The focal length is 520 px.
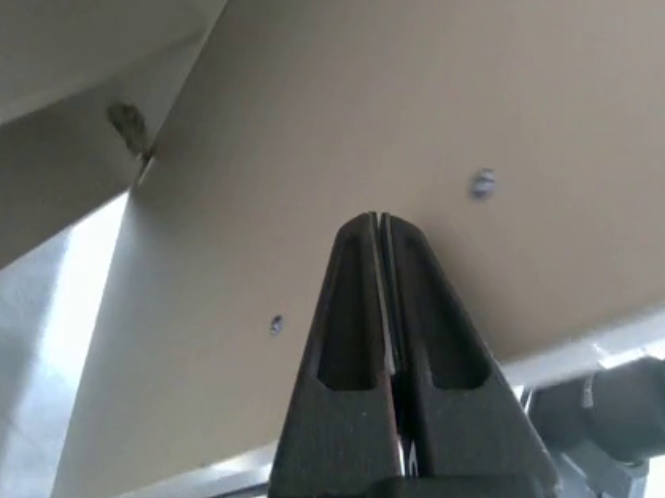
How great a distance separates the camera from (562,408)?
0.469m

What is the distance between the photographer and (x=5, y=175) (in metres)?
0.487

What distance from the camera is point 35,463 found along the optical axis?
0.607m

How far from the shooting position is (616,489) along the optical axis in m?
0.444

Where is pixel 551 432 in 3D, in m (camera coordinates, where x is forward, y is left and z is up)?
(0.458, -0.197, -0.165)

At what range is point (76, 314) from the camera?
704 millimetres

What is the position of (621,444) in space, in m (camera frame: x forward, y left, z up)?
(0.446, -0.254, -0.172)

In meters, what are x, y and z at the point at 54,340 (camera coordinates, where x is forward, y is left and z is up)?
(0.674, 0.359, -0.118)

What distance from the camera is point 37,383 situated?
640mm

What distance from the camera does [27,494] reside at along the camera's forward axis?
1.940ft

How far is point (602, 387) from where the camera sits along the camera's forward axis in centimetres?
46.2

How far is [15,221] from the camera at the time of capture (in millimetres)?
458
